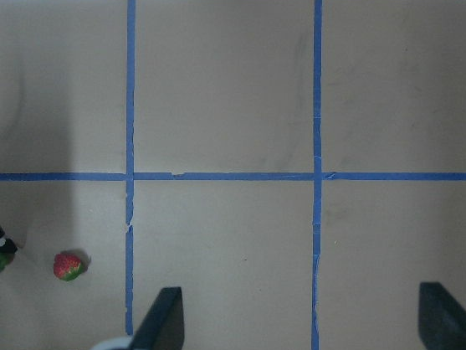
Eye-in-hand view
[request] sideways move needed to align with the red strawberry at (68, 264), in mm? Format: JSON Use signs: + is right.
[reply] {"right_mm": -268}
[request] What forward advance puts the fingertips level with the red strawberry at (68, 264), in mm? Format: JSON
[reply] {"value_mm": 313}
